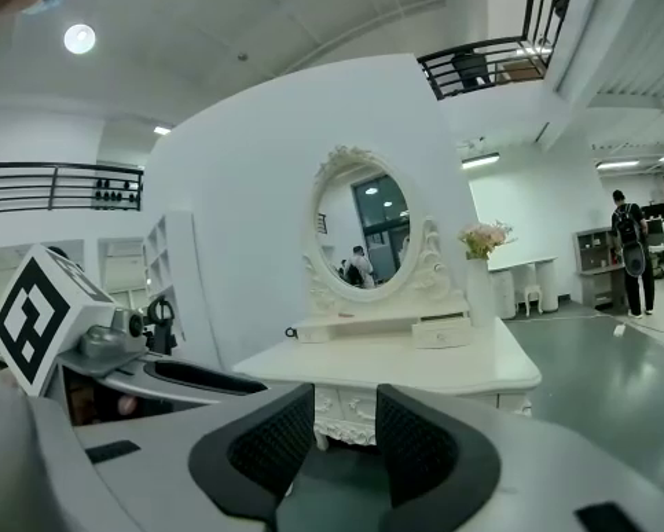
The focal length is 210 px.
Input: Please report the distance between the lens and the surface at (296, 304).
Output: 1131 mm.
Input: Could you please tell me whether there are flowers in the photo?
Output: Yes, there are.
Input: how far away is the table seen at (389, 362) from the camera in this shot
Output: 545 mm.
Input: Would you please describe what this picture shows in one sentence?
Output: A gripper with dark, textured fingers faces an ornate white vanity in a large white-walled room with upper-level railings, while a person stands with their back turned on the right.
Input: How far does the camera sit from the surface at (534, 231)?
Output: 2249 mm.
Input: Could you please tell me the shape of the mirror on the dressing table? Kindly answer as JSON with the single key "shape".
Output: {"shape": "oval"}
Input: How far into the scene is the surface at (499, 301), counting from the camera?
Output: 2476 mm.
